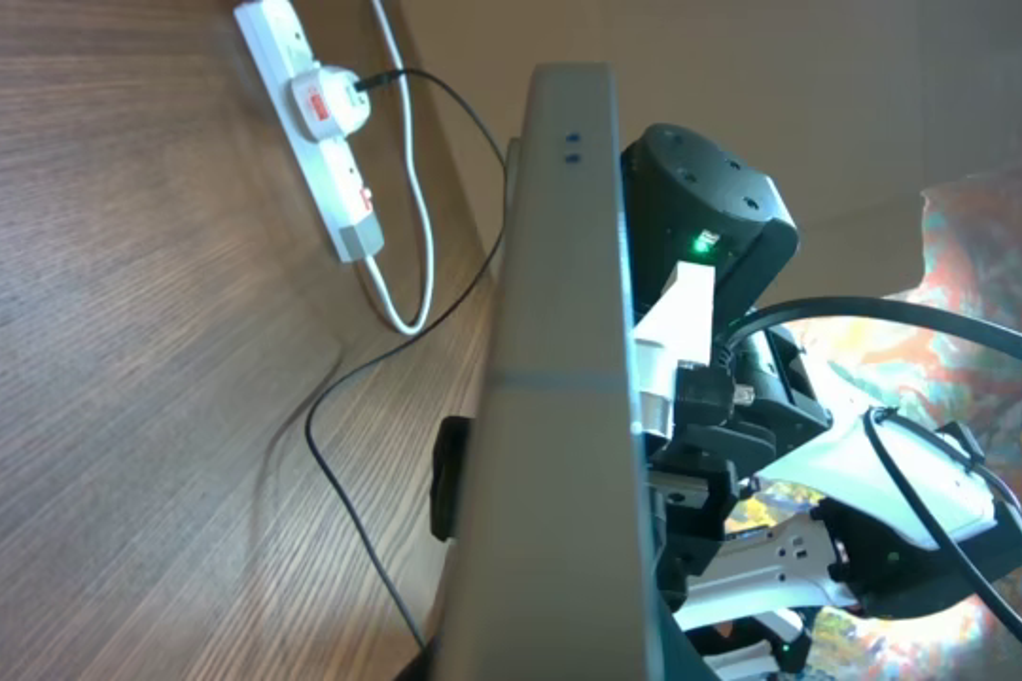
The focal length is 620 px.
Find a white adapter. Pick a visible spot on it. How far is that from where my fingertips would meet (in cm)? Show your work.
Where the fingertips would meet: at (560, 559), depth ≈ 9.5 cm
White adapter: at (320, 104), depth ≈ 44.7 cm
Ahead = object depth - fingertip depth = 44.7 - 9.5 = 35.2 cm
Right of the fingertips ≈ -17.9 cm
Down from the fingertips ≈ -20.8 cm
Straight-line distance = √(ahead² + right² + down²) = √(35.2² + (-17.9)² + (-20.8)²) = 44.6 cm
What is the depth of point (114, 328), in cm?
29.4
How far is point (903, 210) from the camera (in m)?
0.873
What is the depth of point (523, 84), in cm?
84.0
